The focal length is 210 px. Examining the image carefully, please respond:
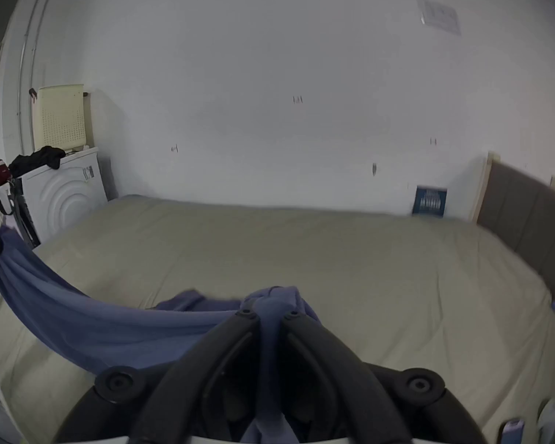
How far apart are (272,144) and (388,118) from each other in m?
0.51

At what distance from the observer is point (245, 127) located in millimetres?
845

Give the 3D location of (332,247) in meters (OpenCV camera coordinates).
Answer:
(0.164, 0.077, 0.611)

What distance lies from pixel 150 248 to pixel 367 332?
0.65 meters

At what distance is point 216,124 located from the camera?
86.1 cm

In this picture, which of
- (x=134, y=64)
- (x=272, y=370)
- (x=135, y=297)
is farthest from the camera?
(x=134, y=64)

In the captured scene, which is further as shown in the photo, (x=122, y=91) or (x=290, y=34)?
(x=122, y=91)

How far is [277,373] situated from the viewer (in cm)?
8.6

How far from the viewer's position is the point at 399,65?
0.59 m

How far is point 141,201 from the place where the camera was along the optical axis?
98.3 cm

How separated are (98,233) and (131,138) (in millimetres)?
646

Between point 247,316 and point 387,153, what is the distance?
898mm

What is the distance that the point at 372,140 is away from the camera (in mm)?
764

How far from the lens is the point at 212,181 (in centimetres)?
99.1

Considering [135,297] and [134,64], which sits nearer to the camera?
[135,297]

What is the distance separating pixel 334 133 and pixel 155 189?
3.364 ft

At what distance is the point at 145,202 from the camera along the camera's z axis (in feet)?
3.16

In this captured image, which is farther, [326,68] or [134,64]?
[134,64]

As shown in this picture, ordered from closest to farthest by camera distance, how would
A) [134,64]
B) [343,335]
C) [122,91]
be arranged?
[343,335] < [134,64] < [122,91]

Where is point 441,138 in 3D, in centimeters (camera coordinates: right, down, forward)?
(72.3, -35.5, 68.1)

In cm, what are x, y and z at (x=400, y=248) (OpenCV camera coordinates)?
(38.5, 8.8, 57.8)

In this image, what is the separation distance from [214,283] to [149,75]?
1.11 metres

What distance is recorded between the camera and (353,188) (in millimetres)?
870
